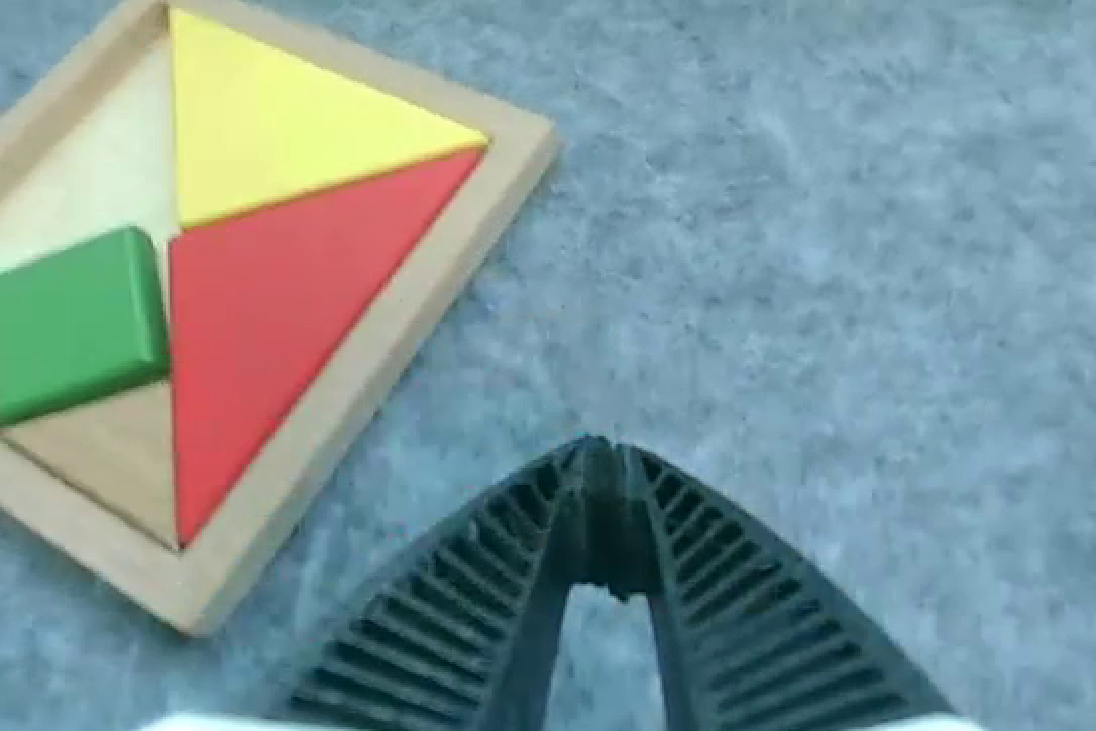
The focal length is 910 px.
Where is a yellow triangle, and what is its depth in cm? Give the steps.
Pixel: (275, 128)
Edges: (176, 119), (424, 109)
Apparent size = √((424 − 176)² + (119 − 109)²) = 248 px
Actual size ≈ 5.7 cm
Distance from the camera = focal length × actual size / apparent size = 910 × 5.7 / 248 = 20.9 cm
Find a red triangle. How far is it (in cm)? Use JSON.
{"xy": [271, 285], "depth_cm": 18.4}
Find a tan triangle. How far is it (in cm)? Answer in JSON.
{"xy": [105, 447], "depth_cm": 17.3}
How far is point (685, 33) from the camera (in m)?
0.218
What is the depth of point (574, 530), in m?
0.112
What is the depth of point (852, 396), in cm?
17.3
